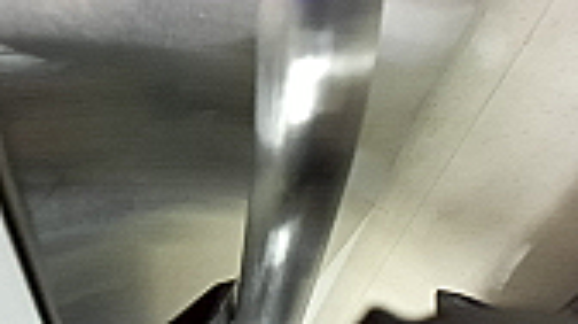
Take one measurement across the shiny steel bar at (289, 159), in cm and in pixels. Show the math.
Physical span ~ 3.1 cm
Edge pixels: (255, 157), (348, 165)
Apparent span = sqrt((348 - 255)**2 + (165 - 157)**2) = 93 px
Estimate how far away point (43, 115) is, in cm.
9.7
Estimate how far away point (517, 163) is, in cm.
71.5
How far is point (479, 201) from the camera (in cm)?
76.2
